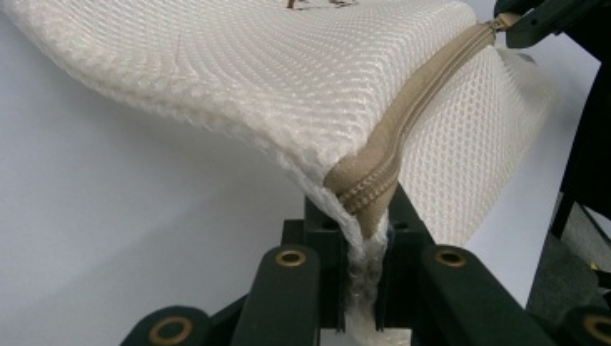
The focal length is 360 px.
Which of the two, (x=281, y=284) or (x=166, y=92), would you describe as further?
(x=166, y=92)

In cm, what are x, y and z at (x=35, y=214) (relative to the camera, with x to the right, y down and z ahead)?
(-7.0, 1.1, 9.3)

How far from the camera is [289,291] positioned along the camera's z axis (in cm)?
5.9

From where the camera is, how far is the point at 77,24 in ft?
0.36

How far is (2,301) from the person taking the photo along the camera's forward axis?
0.08 meters

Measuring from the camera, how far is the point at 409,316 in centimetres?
7.8

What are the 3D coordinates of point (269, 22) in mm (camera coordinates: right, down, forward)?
(-16, -68, 164)

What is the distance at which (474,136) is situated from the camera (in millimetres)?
158

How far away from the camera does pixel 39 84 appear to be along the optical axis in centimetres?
10.2

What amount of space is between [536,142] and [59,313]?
0.26m

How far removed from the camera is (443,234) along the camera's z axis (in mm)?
130

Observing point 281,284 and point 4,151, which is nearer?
point 281,284

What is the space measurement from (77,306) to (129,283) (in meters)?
0.01

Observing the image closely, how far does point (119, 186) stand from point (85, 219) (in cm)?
1.3

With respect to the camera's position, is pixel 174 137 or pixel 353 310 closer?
pixel 353 310

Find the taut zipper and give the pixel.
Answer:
(409, 122)

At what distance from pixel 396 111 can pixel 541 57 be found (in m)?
0.32

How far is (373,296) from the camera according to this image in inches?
3.40
